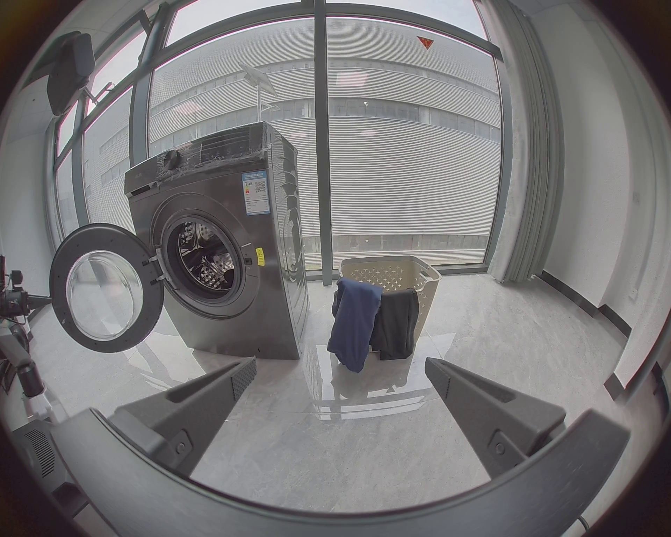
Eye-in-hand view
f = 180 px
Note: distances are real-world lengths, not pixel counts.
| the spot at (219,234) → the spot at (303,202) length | 0.734 m |
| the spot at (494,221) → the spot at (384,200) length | 1.044 m |
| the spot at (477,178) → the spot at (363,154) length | 0.933 m |
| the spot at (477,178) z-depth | 1.109 m |
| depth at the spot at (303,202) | 1.114 m |
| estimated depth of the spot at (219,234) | 0.466 m |
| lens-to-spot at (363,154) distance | 1.053 m |
